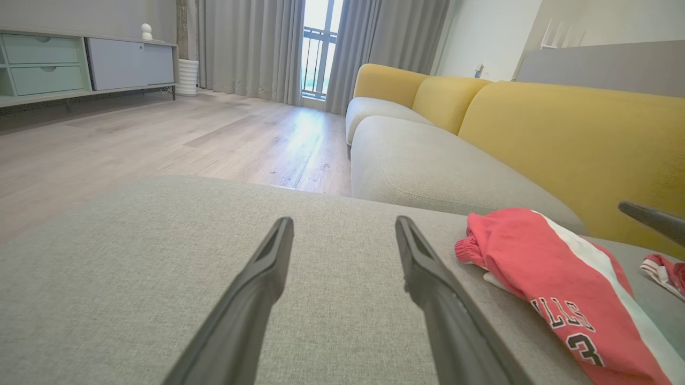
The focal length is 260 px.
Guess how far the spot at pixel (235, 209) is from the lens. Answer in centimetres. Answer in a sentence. The spot at pixel (235, 209) sits 33.0 centimetres from the camera.
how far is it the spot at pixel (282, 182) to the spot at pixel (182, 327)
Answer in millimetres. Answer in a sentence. distance from the spot at pixel (282, 182) to the spot at pixel (182, 327) is roughly 1169 millimetres
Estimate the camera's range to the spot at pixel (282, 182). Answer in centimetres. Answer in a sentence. Looking through the camera, the spot at pixel (282, 182) is about 131.4 centimetres away.
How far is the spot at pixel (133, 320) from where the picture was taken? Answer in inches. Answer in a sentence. The depth of the spot at pixel (133, 320) is 7.0 inches.
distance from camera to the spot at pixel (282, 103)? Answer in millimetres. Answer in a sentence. The z-distance from the camera to the spot at pixel (282, 103) is 3447 millimetres.
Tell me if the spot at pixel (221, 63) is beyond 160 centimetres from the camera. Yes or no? Yes.
